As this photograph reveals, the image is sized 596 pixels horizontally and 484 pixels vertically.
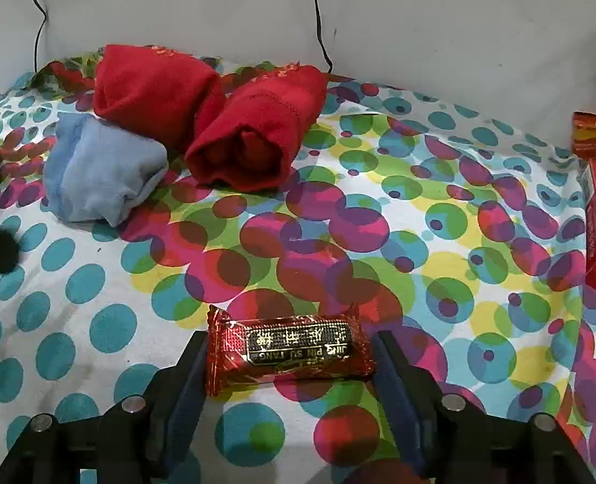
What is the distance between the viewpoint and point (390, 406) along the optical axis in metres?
0.086

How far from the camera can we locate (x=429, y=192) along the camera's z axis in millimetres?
181

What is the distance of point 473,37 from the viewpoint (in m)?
0.208

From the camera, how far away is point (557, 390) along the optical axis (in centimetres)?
9.0

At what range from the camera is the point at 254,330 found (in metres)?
0.107

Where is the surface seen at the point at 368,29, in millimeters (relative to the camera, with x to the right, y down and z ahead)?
(60, -178, 234)

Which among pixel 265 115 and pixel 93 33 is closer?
pixel 265 115

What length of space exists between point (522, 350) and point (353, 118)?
18.2cm

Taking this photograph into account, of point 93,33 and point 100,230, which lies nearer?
point 100,230

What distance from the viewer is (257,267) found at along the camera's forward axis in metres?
0.149

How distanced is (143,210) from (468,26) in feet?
0.912

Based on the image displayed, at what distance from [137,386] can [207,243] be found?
0.076 m

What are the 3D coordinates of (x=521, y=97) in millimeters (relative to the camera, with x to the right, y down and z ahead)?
(200, -131, 228)

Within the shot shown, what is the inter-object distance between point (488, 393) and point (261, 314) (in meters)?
0.100

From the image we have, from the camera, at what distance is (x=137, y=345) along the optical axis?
12.3cm

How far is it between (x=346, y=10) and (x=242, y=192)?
186mm

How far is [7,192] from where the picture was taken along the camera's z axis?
19.2 cm

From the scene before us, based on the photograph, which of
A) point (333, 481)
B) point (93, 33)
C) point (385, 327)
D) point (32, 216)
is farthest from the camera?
point (93, 33)

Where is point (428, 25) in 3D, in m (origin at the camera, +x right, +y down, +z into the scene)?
(0.107, -0.178, 0.215)

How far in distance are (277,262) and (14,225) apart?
0.190 meters

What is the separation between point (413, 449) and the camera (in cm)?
6.3

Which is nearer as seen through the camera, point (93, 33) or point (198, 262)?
point (198, 262)

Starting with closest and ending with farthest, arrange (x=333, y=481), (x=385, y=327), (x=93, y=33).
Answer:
(x=333, y=481) → (x=385, y=327) → (x=93, y=33)
